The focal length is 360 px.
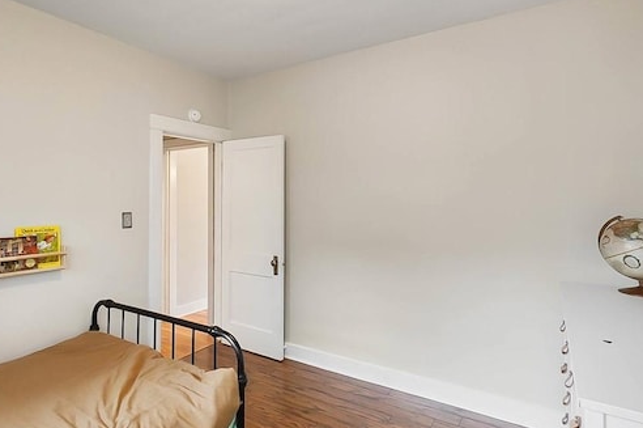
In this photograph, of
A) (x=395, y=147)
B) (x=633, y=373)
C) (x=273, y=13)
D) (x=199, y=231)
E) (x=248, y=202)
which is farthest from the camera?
(x=199, y=231)

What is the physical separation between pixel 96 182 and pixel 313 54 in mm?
1944

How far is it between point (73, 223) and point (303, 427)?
2034 millimetres

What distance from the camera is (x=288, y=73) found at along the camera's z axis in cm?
326

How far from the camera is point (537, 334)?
2.33 metres

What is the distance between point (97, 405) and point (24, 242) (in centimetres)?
119

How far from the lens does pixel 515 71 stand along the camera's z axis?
94.5 inches

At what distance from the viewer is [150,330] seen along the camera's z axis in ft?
9.14

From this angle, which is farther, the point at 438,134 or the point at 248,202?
the point at 248,202

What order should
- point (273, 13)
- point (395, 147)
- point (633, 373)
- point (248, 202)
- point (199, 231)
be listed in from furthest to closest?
point (199, 231) > point (248, 202) > point (395, 147) > point (273, 13) > point (633, 373)

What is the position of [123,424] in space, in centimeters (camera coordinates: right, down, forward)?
(-81, 86, 138)

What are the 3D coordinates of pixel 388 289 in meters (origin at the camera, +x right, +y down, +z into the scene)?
(0.51, 0.59, 2.81)

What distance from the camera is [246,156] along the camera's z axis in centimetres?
338

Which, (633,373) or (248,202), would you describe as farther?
(248,202)

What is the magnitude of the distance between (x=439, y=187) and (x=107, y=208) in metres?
2.40

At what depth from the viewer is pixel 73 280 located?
2.30 meters

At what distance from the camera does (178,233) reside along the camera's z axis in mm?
4425

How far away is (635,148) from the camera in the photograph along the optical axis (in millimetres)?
2126

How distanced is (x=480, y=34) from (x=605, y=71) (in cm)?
75

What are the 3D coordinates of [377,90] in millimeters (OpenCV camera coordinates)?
(418, -951, 2859)

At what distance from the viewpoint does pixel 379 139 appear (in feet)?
9.35

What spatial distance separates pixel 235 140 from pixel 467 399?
2.87 meters

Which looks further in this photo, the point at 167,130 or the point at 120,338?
the point at 167,130
